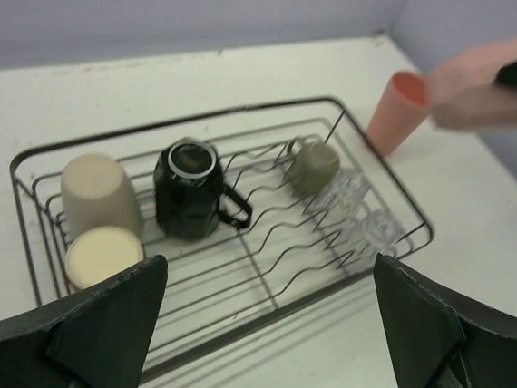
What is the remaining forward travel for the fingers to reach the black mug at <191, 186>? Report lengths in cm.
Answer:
It's 17.8cm.
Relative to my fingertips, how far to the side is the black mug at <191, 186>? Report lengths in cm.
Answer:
Estimate: 8.4cm left.
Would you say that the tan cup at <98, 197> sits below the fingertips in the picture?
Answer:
No.
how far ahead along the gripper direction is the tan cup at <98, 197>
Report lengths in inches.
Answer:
About 5.9in, forward only.
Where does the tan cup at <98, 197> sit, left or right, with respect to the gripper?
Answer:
Left.
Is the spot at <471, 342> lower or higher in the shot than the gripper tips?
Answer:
The spot at <471, 342> is lower in the shot.
